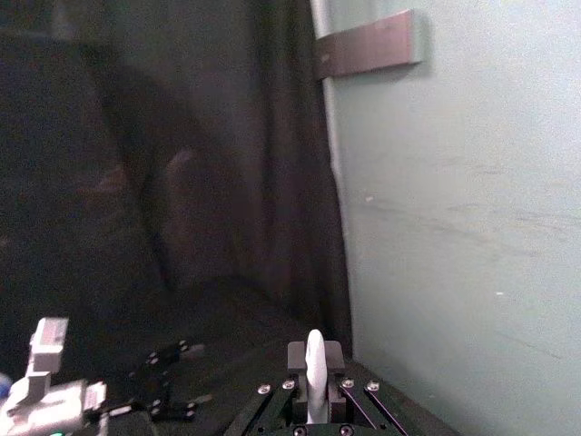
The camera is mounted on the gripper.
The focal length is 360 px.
**Question:** Tell me the distance from the viewpoint to the spoon at <315, 374>. Spell it out.
**Answer:** Fourteen centimetres

**Question:** For this image, is the camera closer to the spot at pixel <104, 282> or not, when compared with the spot at pixel <515, 177>? Write 1 for yes and 0 for no.
**Answer:** 0

**Question:** how much further is the spot at pixel <250, 224> than the spot at pixel <523, 217> from the cam
Spell it out.
**Answer:** Thirty-three centimetres

